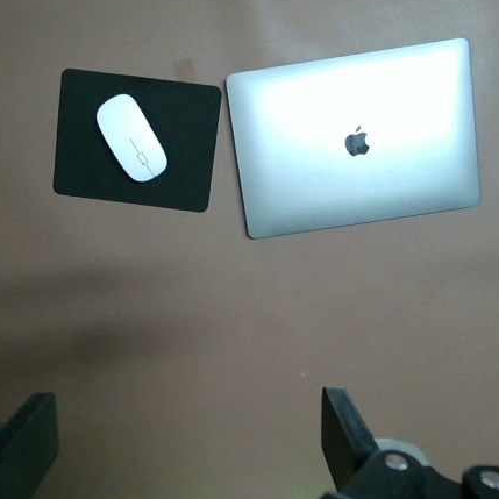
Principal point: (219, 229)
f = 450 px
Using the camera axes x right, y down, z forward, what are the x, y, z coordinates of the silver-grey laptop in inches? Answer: (7.1, -4.6, 22.5)
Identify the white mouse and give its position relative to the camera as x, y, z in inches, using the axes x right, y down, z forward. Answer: (-4.5, -4.6, 22.3)
